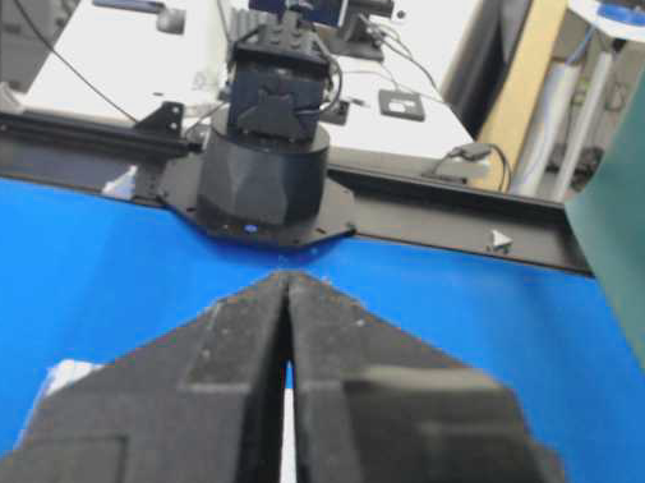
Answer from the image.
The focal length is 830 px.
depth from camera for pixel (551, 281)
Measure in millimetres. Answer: 830 millimetres
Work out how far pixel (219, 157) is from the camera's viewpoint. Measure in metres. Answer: 0.755 metres
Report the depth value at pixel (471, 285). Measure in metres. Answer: 0.795 metres
